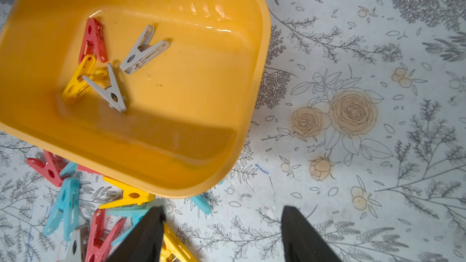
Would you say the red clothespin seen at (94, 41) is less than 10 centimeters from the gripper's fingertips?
No.
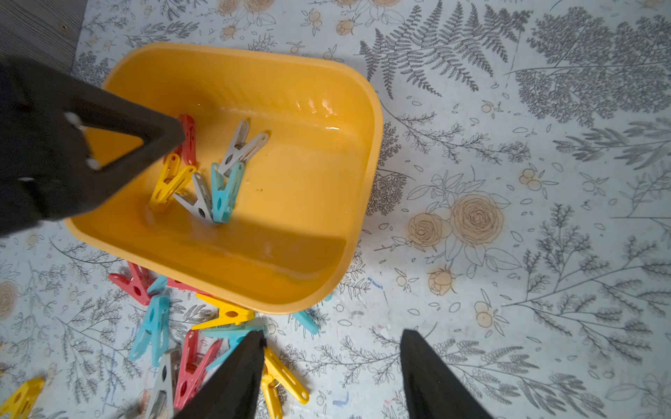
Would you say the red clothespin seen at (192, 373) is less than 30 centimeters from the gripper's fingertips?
Yes.
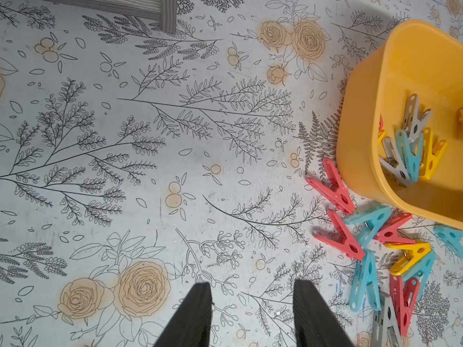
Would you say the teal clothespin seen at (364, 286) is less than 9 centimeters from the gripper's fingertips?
No.
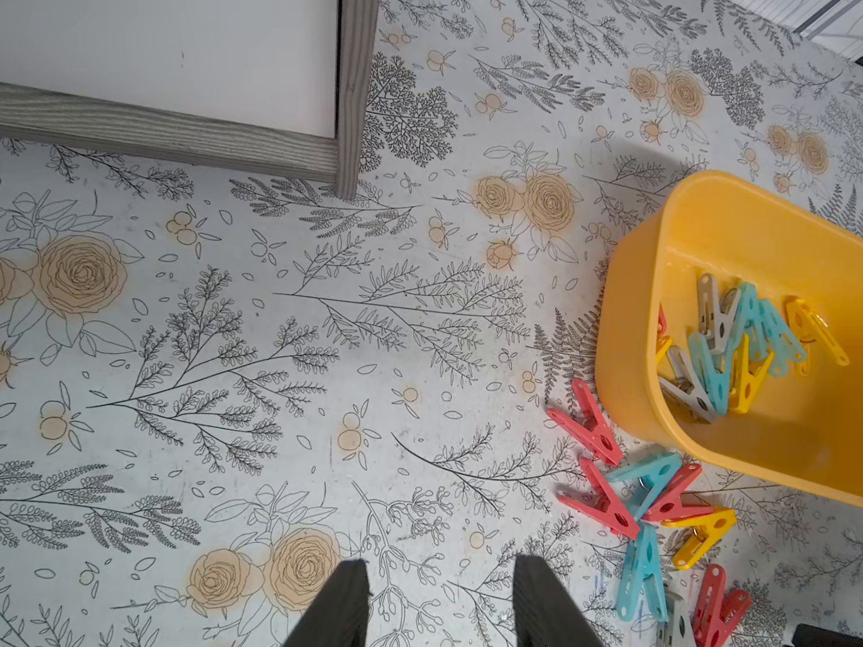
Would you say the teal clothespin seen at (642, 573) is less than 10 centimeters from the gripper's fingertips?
No.
